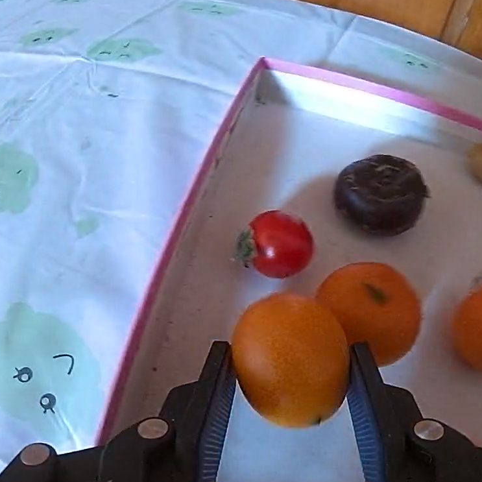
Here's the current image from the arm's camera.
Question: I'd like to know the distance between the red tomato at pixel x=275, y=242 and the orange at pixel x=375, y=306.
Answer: 1.8 in

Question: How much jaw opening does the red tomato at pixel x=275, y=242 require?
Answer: 1.1 in

